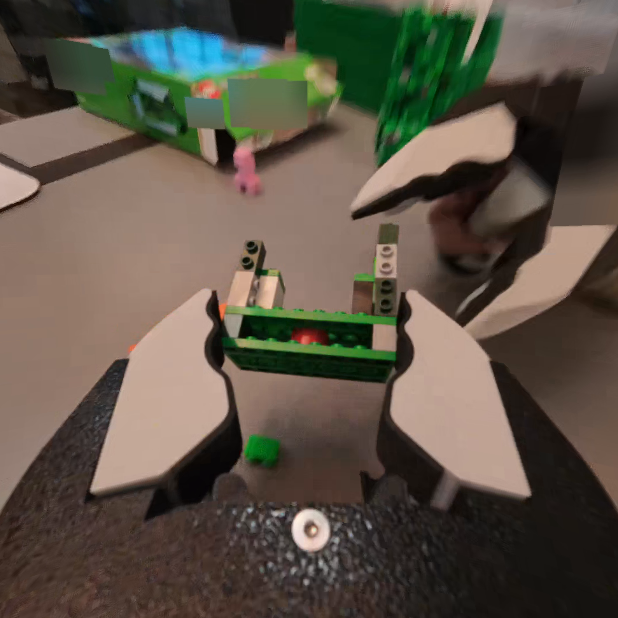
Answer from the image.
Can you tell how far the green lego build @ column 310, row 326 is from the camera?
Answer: 4.7 inches
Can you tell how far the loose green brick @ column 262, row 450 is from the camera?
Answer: 6.1 inches
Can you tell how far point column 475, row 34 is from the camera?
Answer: 20.6 inches
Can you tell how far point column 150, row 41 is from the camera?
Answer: 18.0 inches
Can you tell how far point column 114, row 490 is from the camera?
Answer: 2.3 inches
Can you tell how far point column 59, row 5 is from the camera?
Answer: 103.9 inches
